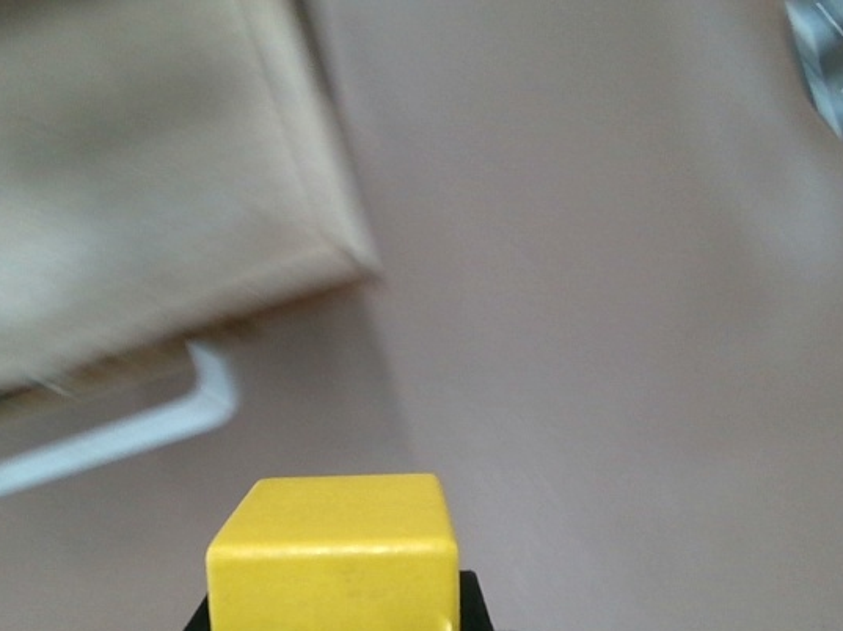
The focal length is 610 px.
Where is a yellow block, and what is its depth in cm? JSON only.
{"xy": [336, 568], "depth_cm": 11.8}
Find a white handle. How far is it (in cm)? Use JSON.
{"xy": [200, 412], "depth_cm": 28.4}
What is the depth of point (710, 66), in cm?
41.5
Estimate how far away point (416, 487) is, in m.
0.15
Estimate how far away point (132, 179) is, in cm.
28.8
